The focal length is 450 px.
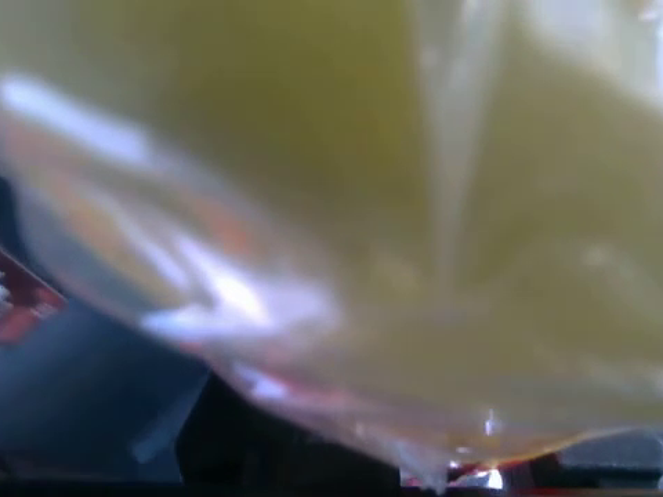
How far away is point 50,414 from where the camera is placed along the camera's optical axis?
0.284 m

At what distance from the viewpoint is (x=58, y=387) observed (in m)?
0.291

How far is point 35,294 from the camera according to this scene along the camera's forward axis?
29.8 cm

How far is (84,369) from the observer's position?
29.8cm

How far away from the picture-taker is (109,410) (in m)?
0.289

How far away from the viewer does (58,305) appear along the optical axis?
1.035 feet

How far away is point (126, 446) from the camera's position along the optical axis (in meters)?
0.280

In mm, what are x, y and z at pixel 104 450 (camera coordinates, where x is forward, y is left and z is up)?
(278, 138, -124)

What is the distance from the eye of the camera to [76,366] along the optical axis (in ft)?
0.979

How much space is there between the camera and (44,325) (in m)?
0.310

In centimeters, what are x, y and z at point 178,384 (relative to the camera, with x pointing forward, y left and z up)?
(30.1, 10.0, -9.0)
